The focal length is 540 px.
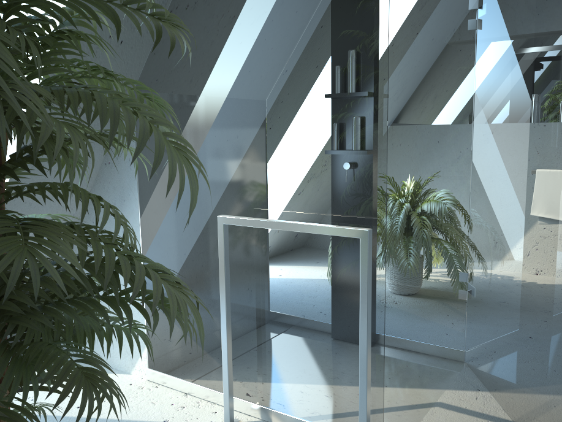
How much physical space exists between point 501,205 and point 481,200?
8.7 inches

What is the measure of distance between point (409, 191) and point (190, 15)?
54.4 inches

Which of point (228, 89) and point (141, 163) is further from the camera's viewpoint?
point (141, 163)

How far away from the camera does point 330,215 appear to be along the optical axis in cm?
194

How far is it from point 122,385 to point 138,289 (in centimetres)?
189

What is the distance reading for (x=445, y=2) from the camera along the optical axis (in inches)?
102

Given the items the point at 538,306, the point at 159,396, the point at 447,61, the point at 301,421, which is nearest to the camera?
the point at 538,306

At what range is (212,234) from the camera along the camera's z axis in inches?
89.4

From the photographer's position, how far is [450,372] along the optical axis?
104 inches

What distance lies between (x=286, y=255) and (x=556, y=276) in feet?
3.10

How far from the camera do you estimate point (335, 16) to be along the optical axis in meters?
1.83

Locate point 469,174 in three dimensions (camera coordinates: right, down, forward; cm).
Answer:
(92, -18, 263)

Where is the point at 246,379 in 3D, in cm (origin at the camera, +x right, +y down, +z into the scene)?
(-15, 71, 227)

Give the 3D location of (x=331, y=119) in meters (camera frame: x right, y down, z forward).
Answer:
(0.18, -0.32, 1.89)

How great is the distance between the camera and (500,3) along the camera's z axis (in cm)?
226

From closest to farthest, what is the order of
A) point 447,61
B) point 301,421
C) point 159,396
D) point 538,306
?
1. point 538,306
2. point 301,421
3. point 159,396
4. point 447,61

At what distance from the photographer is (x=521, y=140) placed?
6.81ft

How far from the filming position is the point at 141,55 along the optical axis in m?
2.33

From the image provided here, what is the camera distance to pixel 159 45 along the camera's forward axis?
7.57ft

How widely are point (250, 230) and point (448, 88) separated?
1.25 meters

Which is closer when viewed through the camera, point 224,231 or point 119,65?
point 224,231

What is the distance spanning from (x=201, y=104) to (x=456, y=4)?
1.32 metres

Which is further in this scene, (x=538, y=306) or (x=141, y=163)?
(x=141, y=163)
